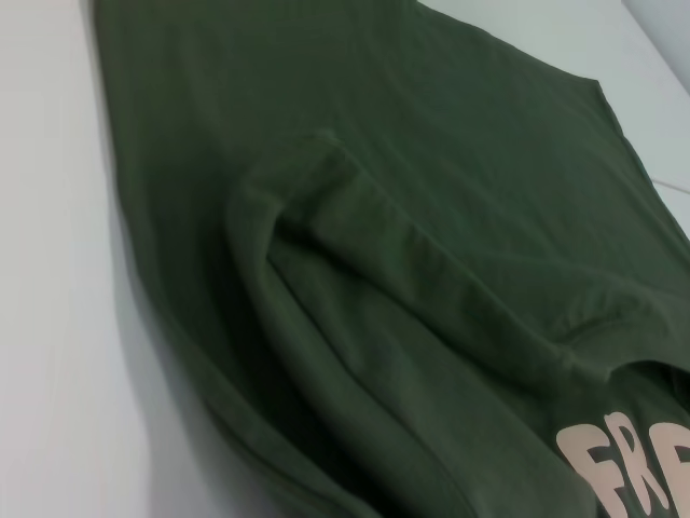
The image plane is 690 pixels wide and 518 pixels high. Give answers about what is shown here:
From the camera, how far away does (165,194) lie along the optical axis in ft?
0.829

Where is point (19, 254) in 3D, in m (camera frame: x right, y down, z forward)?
(-0.099, -0.003, 0.208)

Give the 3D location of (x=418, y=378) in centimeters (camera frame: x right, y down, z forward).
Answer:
(3.2, 4.6, 25.9)

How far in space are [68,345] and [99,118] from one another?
0.101m

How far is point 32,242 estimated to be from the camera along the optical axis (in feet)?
0.698

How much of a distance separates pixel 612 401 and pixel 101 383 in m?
0.251

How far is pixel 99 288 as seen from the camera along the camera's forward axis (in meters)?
0.217

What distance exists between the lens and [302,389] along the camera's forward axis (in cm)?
22.6

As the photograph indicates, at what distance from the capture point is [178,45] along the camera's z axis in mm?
309

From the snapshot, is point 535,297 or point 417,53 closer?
point 535,297

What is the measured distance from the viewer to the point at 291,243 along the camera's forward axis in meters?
0.271

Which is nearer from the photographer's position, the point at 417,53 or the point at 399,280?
the point at 399,280

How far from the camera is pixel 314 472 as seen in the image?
8.15 inches

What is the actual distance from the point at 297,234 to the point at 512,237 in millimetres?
166

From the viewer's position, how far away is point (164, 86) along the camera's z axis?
287mm

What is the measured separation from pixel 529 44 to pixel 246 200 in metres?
0.451

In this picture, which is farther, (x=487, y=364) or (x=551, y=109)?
(x=551, y=109)

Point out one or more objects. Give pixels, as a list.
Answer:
- shirt (356,248)
